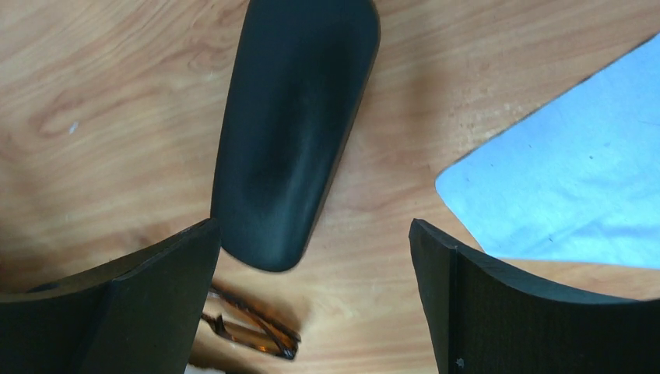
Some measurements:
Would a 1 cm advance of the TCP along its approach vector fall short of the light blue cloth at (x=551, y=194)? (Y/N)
Y
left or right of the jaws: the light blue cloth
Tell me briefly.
Confirmed: right.
